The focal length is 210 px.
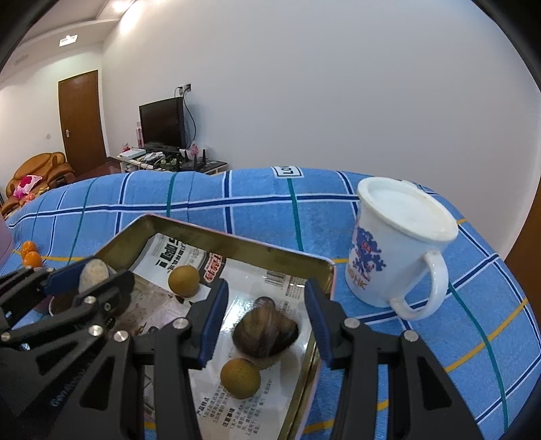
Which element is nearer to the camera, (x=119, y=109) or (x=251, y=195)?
(x=251, y=195)

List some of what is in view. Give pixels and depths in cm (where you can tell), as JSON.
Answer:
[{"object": "dark brown fruit", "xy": [264, 332]}, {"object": "white mug", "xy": [399, 244], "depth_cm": 12.1}]

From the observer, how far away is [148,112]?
5.027ft

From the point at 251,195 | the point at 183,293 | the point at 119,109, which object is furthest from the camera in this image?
the point at 119,109

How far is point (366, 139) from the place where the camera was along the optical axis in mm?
887

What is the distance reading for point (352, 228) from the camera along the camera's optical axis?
23.4cm

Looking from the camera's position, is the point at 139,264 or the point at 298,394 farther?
the point at 139,264

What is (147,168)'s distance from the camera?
4.925 feet

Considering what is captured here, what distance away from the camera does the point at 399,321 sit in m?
0.152

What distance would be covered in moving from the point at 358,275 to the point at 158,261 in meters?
0.200

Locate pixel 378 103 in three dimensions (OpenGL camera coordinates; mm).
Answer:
(554, 620, -750)

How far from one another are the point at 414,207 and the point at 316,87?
3.485 feet

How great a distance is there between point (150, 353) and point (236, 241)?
12.2 centimetres

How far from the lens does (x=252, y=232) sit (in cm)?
23.1

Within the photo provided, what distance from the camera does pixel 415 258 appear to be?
11.9 centimetres

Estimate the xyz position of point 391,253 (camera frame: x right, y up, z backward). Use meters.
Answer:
(0.092, -0.016, -0.130)

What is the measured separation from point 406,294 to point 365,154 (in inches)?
38.03

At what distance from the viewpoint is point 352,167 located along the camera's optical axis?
1.005 metres
